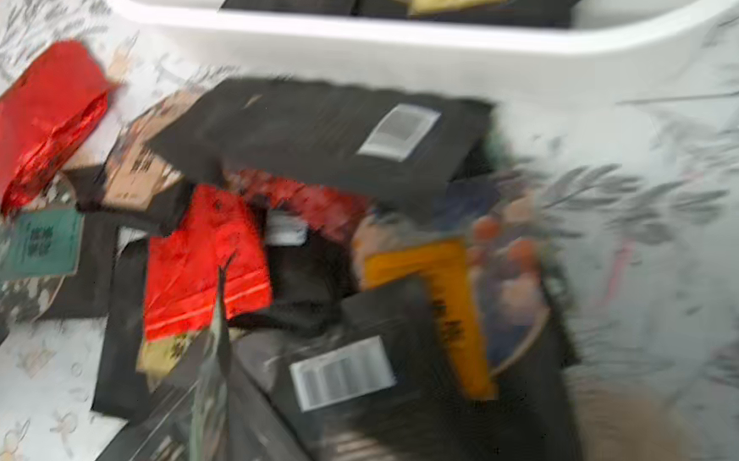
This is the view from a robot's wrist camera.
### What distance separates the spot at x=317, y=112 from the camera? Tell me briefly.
The camera is 22.2 centimeters from the spot at x=317, y=112.

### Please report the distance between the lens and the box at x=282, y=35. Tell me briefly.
Somewhere near 19.8 centimeters.

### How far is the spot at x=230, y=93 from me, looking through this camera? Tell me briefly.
That's 24.8 centimeters.

